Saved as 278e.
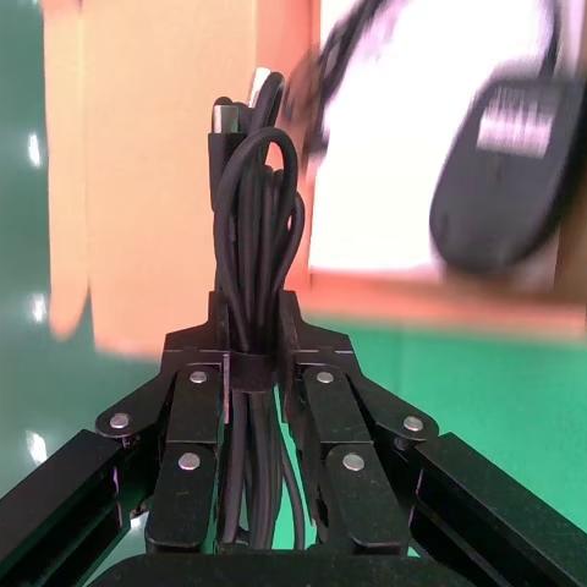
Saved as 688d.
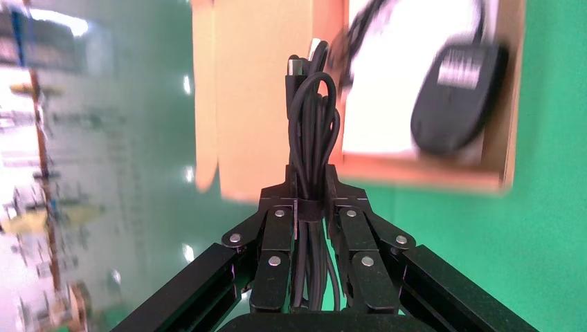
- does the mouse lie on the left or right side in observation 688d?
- right
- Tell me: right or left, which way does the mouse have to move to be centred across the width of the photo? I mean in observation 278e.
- left
